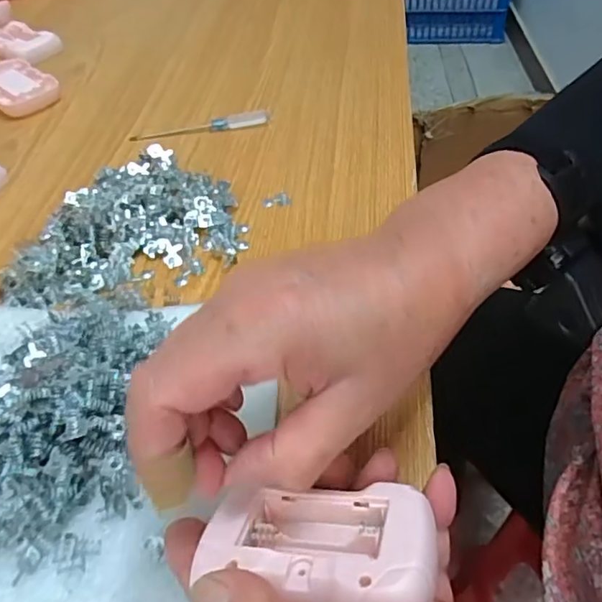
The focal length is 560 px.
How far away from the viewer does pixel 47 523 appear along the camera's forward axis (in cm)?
27.4

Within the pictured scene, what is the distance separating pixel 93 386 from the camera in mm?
296

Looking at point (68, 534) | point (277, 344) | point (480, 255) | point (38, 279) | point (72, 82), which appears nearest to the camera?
point (277, 344)

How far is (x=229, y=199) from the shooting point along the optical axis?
0.42m

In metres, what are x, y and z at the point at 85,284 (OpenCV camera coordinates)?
(-0.134, -0.014, 0.376)

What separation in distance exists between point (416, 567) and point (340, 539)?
37 millimetres

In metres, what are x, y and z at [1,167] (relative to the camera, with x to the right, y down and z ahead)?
(-0.234, -0.109, 0.464)

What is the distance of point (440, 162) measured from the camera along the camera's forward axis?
3.526 feet

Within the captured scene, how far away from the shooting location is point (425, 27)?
2.04 m

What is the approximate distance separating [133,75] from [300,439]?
49.0cm

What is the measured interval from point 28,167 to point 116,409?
0.28 meters

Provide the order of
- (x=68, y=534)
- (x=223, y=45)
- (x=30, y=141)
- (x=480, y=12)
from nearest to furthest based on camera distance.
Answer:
1. (x=68, y=534)
2. (x=30, y=141)
3. (x=223, y=45)
4. (x=480, y=12)

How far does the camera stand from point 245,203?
16.72 inches

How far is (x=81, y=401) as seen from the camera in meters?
0.29

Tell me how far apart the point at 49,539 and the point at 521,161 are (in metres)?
0.27

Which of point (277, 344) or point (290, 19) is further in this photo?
point (290, 19)

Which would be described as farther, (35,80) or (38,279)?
(35,80)

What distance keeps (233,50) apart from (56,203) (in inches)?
10.85

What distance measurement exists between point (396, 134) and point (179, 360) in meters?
0.35

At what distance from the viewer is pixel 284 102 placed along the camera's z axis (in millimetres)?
514

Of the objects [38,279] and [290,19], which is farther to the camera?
[290,19]

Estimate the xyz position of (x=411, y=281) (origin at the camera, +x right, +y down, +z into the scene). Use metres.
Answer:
(0.042, -0.008, 0.209)

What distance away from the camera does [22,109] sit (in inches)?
20.69
